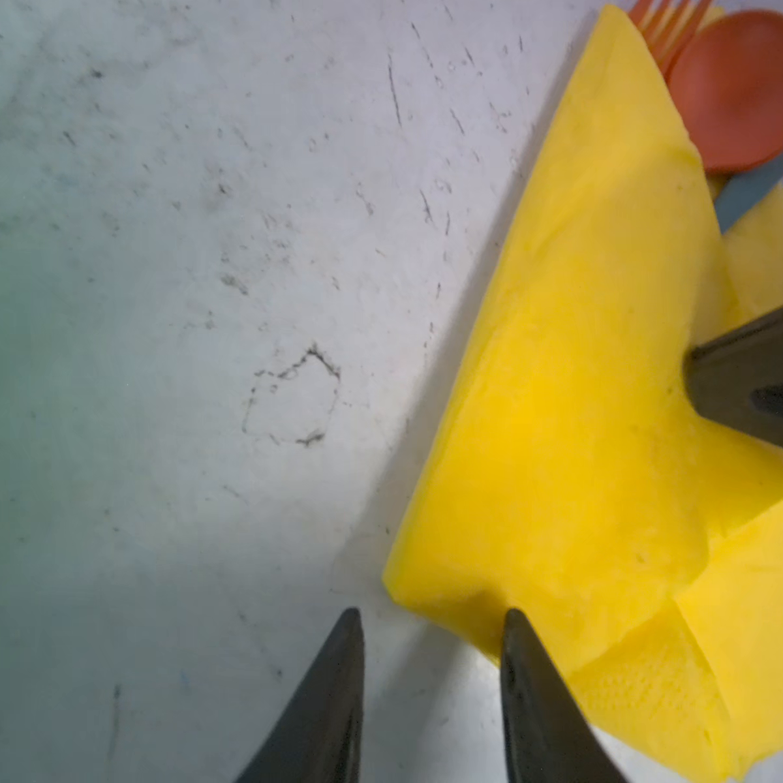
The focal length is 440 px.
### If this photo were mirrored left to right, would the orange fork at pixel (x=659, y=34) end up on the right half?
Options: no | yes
no

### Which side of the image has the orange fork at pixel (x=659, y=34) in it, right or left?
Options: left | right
right

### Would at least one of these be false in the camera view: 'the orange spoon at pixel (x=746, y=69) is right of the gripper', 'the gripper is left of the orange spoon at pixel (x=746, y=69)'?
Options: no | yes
no

